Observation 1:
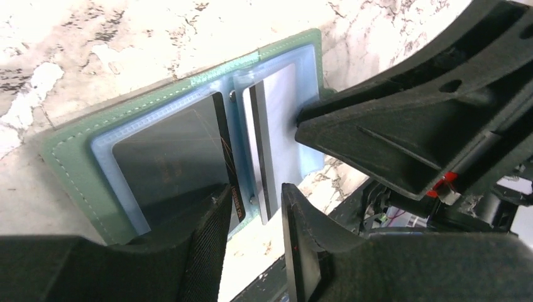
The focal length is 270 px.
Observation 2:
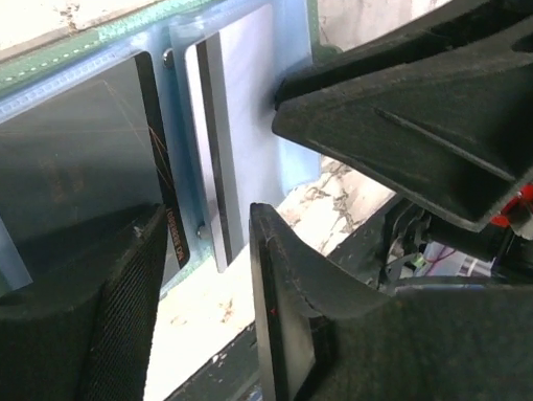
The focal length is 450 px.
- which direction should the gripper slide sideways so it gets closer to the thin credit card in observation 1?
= left
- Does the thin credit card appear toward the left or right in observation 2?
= left
